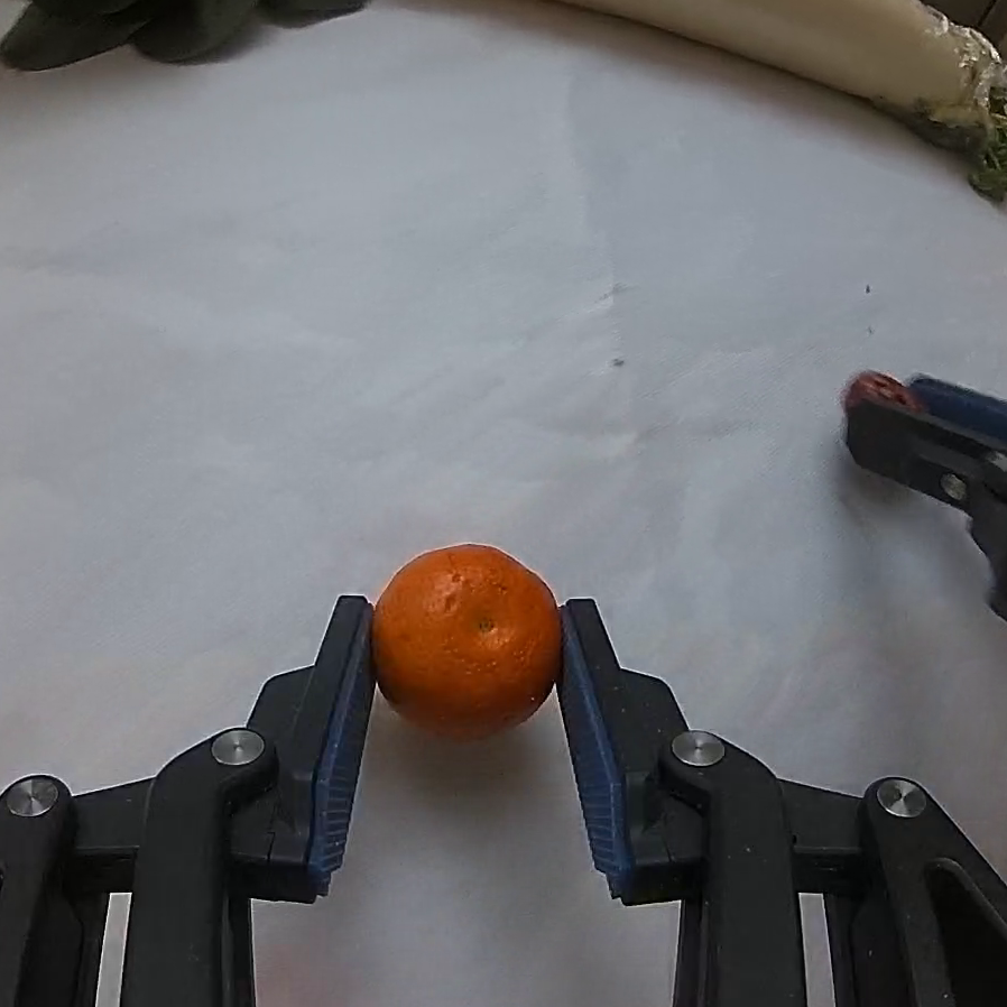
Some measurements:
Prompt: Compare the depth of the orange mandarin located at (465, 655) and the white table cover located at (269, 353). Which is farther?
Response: white table cover

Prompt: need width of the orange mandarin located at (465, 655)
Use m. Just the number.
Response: 0.031

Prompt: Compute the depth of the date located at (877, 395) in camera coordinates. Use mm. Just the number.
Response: 159

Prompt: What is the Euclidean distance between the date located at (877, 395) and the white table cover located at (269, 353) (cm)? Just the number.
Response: 15.7

